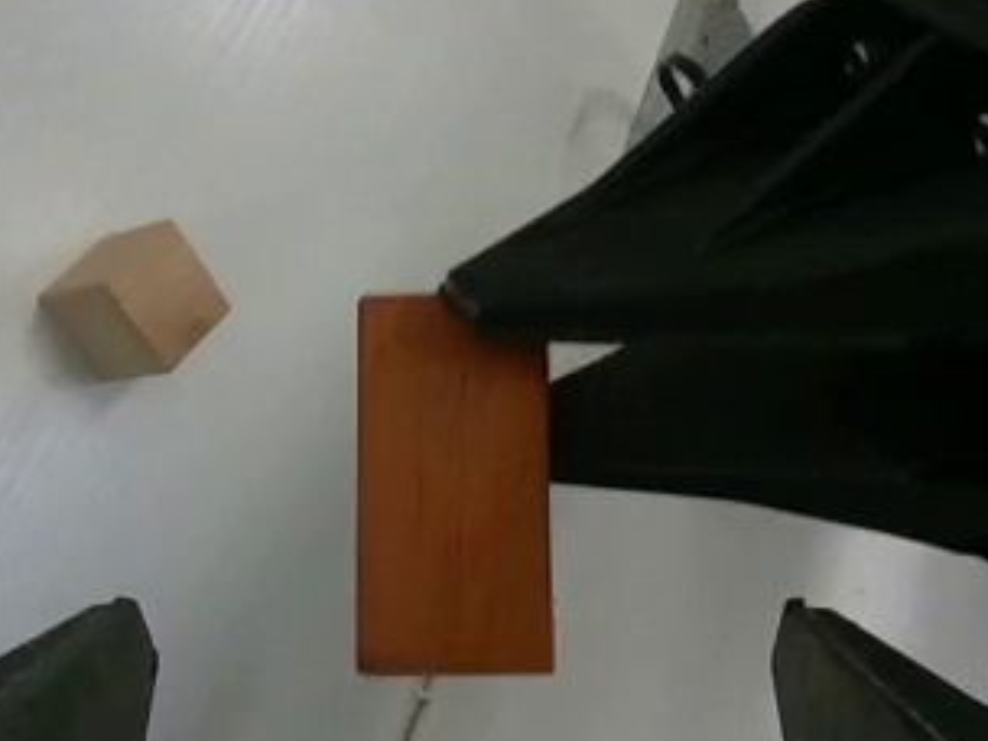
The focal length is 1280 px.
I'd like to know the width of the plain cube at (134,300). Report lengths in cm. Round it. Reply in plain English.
Just about 4 centimetres.

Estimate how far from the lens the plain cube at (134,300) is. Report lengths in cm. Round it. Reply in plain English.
32 centimetres.

